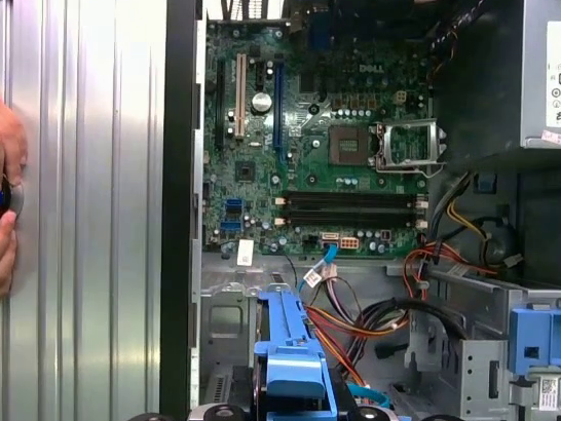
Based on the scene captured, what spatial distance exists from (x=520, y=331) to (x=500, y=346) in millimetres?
18

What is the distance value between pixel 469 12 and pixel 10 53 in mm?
474

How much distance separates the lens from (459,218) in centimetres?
40.4

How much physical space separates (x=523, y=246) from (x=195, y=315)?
367 millimetres

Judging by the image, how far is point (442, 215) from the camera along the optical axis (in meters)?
0.46

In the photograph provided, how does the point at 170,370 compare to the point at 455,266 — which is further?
the point at 455,266

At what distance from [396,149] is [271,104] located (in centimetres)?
14.2

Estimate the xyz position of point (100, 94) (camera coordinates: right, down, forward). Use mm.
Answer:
(-199, -128, 443)

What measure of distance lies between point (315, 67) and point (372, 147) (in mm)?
105

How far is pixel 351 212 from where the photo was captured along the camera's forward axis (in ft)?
1.44

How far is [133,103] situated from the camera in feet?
1.46

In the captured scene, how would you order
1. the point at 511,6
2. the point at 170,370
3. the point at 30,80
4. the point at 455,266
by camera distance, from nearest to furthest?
the point at 170,370, the point at 511,6, the point at 455,266, the point at 30,80

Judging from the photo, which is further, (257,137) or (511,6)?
(257,137)

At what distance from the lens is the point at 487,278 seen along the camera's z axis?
1.403 feet

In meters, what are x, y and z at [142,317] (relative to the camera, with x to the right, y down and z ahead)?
(-0.153, 0.119, 0.439)

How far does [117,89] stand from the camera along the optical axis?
44.5 centimetres

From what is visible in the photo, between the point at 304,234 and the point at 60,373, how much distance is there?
12.34 inches

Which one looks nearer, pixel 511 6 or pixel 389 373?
pixel 511 6

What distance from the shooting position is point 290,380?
119mm

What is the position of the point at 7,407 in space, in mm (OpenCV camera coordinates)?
(-304, 219, 425)

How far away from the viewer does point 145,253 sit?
44.2 centimetres

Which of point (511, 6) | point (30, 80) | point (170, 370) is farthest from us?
point (30, 80)

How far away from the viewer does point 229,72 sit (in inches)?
17.13
